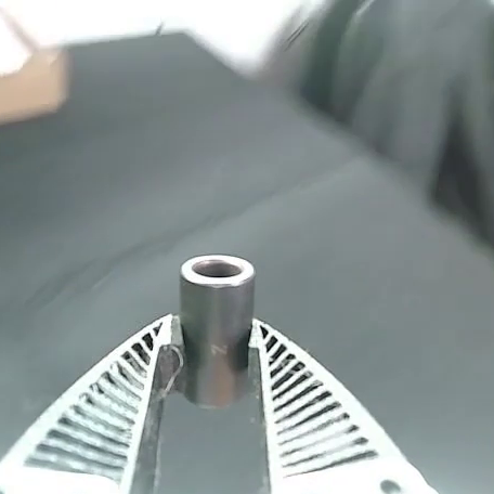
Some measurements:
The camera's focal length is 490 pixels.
For the upright dark sleeve @ 218,299, the width is 18 millimeters.
The overall length of the upright dark sleeve @ 218,299 works out to 41 millimeters.
